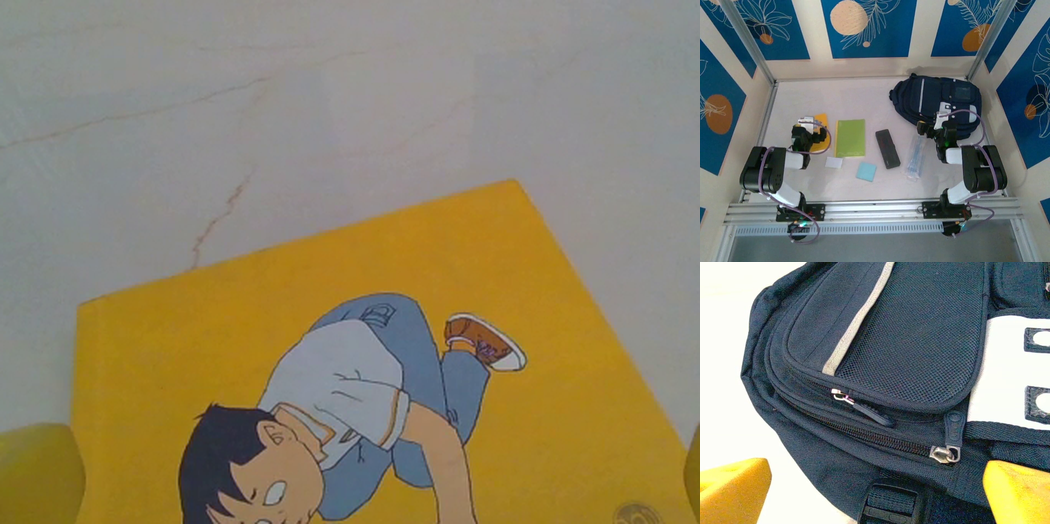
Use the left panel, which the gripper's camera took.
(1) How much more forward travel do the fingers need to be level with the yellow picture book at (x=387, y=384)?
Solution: 2.2 inches.
